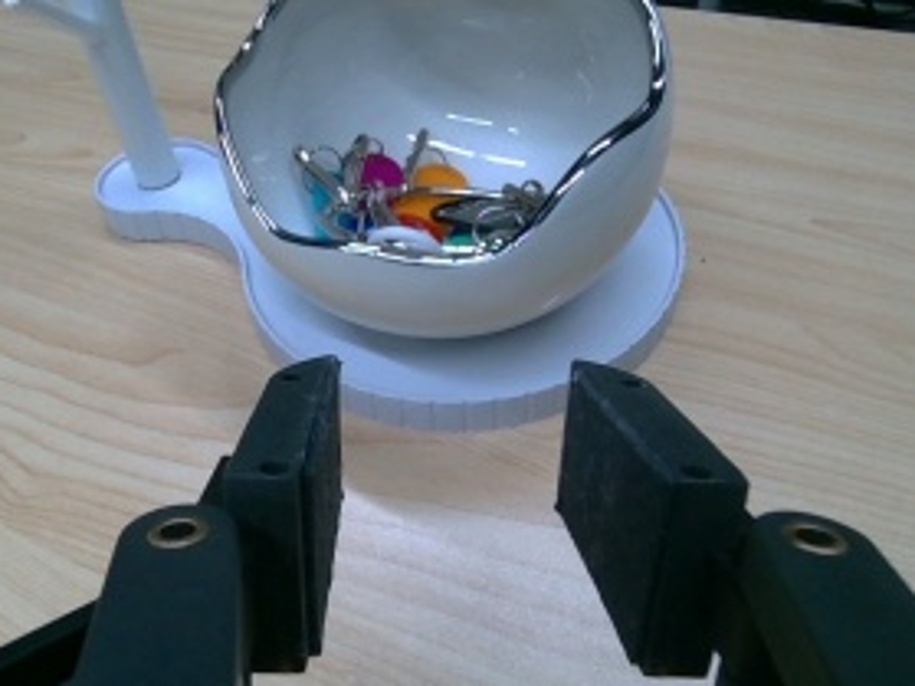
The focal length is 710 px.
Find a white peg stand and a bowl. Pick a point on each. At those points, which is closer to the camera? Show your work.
White peg stand: pixel (477, 385), depth: about 22.9 cm
Bowl: pixel (500, 96), depth: about 26.0 cm
Comparison: 22.9 < 26.0
Closer: white peg stand
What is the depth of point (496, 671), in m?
0.19
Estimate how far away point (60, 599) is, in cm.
21.2
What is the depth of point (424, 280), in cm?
18.8
